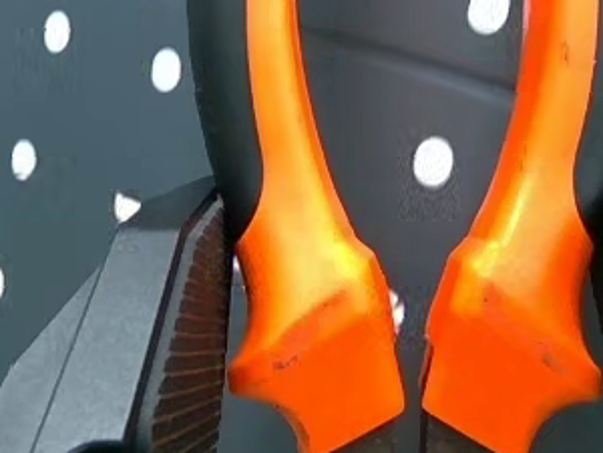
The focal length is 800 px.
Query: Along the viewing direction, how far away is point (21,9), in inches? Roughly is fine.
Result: ~6 inches.
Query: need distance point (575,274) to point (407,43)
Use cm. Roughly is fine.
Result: ~5 centimetres.
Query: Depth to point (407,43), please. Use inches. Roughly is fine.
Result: ~5 inches.
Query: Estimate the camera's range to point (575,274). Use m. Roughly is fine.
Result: ~0.08 metres.
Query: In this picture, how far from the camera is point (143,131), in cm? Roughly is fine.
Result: ~14 centimetres.
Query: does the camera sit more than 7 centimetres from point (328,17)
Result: Yep.
